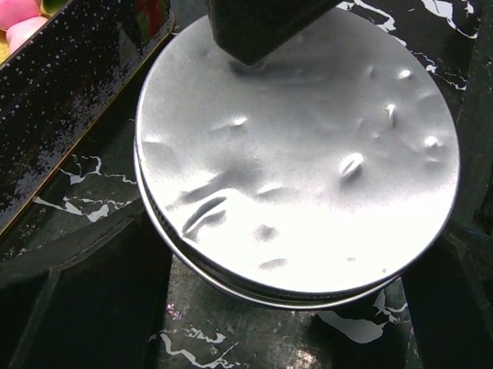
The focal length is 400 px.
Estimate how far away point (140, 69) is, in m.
0.174
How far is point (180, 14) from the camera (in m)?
0.192
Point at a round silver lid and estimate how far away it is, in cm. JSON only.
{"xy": [297, 147], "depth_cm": 9.3}
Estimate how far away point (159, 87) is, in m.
0.094
